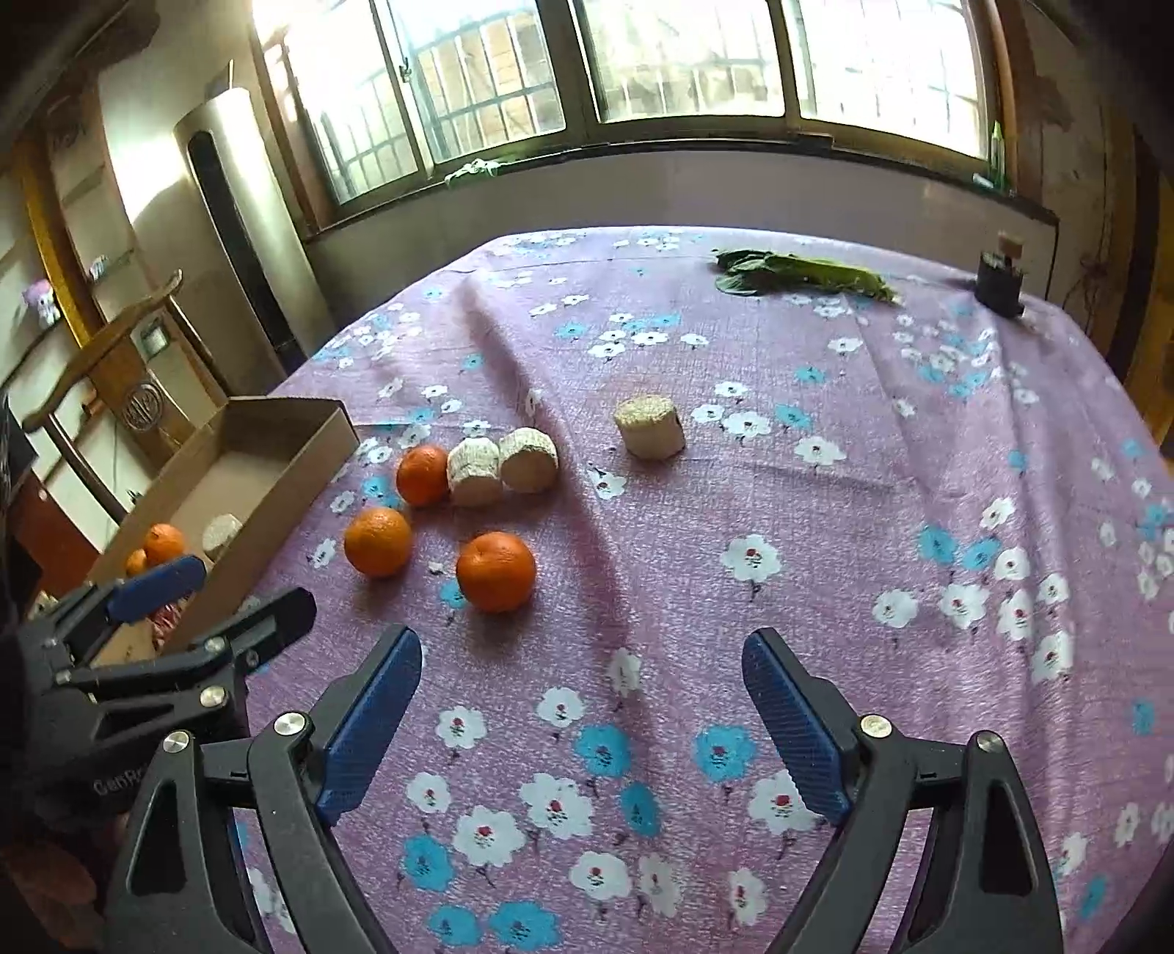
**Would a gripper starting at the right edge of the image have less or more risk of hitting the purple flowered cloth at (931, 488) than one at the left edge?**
More

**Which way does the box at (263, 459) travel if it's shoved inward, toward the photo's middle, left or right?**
Right

